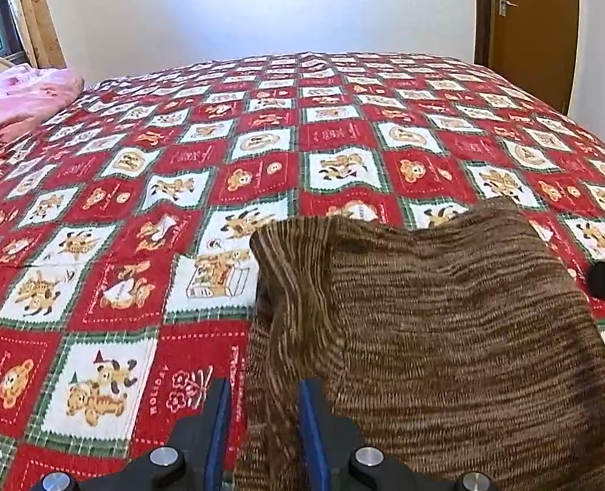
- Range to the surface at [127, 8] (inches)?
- 62.4 inches
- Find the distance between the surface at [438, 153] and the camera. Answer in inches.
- 16.3 inches
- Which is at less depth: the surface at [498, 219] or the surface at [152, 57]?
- the surface at [498, 219]
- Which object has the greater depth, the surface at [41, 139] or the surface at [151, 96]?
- the surface at [151, 96]
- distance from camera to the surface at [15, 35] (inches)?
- 43.4 inches
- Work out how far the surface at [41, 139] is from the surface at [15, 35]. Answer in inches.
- 46.9 inches
